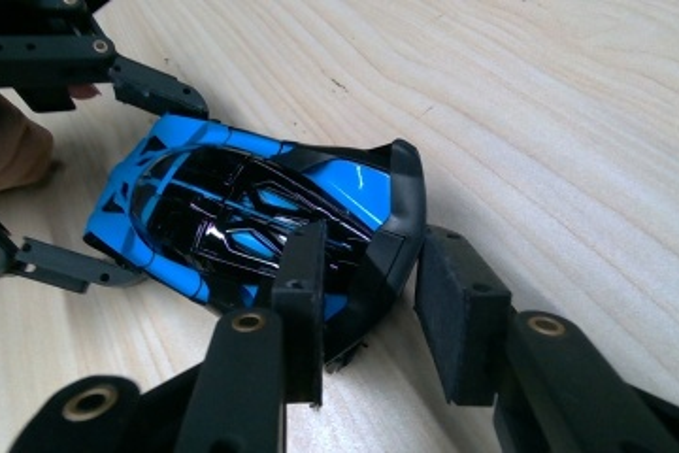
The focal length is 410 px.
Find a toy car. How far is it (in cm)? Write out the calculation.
Location: (215, 187)
Edge pixels: (220, 312), (294, 144)
Span in the image = √((294 − 220)² + (312 − 144)²) = 184 px
Real span ≈ 5.0 cm
Distance from the camera = focal length × real span ÷ span in the image = 410 × 5.0 ÷ 184 = 11.1 cm
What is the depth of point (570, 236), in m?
0.121
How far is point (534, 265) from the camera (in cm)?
12.1
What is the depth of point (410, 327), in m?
0.126
